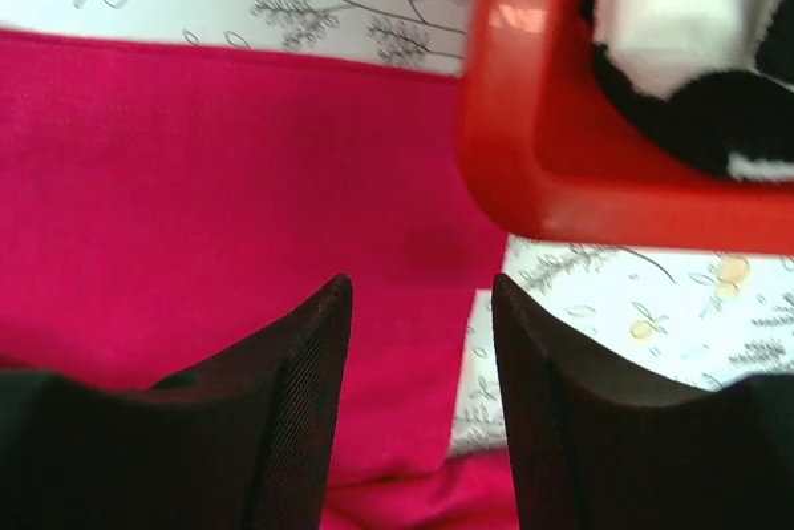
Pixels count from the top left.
Side of the red cloth at (187, 187) with respect to the end effector: left or right?
(A) left
(B) right
A
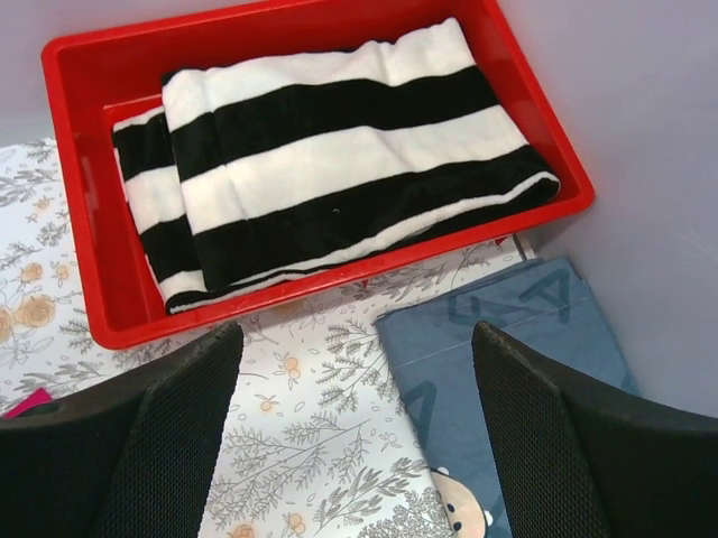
Side of the black-and-white striped cloth at (300, 165) with respect to the end effector: left or right?
(A) left
(B) right
A
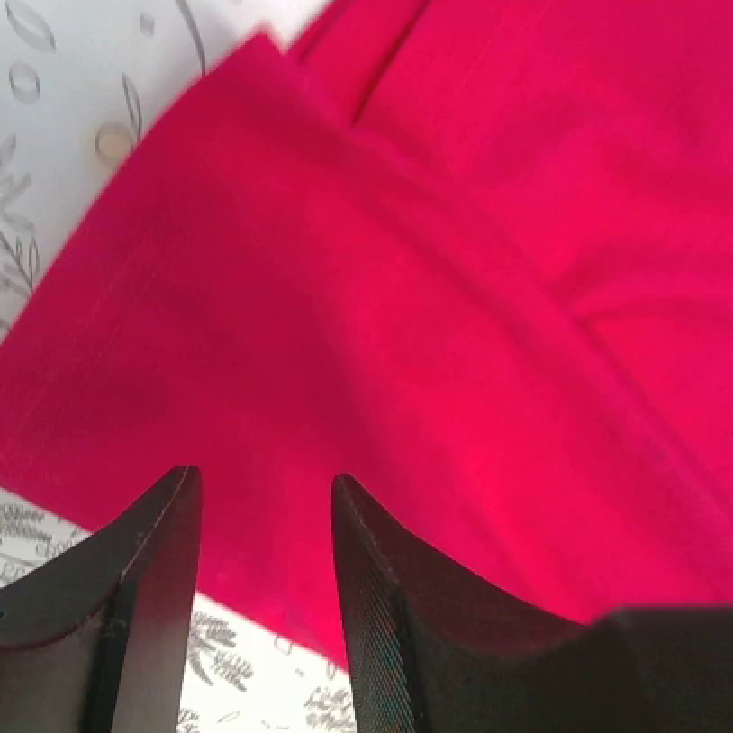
Side of the red cloth at (499, 254) with respect to the end effector: left or right?
(A) left
(B) right
B
